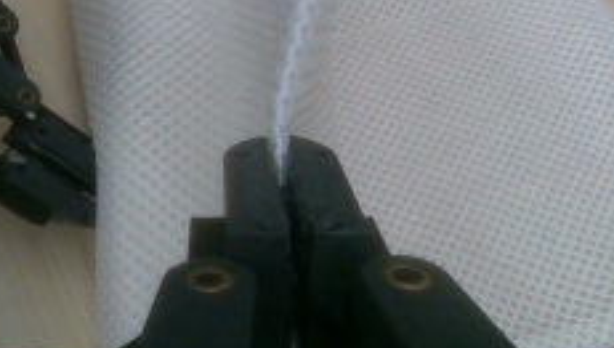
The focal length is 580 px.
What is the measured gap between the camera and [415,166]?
0.748 feet

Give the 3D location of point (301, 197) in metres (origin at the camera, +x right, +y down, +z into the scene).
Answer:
(-0.001, 0.004, 0.089)

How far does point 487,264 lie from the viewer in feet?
0.718

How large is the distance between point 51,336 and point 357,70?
153 millimetres

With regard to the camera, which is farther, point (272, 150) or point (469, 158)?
point (469, 158)

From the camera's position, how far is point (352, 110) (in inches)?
9.14

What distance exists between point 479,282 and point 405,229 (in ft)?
0.101

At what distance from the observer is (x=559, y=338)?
0.696 ft

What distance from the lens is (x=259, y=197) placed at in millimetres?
89

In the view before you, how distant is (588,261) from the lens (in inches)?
8.84

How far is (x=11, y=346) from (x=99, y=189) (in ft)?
0.222

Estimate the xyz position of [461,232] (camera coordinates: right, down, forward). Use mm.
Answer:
(55, 21, 222)

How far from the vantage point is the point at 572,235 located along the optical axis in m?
0.227

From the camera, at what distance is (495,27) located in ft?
0.826

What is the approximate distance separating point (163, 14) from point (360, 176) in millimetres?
94

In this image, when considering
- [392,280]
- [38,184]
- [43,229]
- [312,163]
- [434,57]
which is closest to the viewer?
[392,280]

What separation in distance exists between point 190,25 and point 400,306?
0.465ft

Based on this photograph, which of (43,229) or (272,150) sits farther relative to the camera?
(43,229)

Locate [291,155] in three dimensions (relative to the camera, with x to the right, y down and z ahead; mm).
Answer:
(-3, -3, 106)

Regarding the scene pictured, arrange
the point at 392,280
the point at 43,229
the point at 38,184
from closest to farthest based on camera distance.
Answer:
the point at 392,280 → the point at 38,184 → the point at 43,229

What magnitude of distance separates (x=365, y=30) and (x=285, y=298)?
0.182 m

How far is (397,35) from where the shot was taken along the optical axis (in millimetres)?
245

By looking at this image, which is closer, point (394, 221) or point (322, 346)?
point (322, 346)
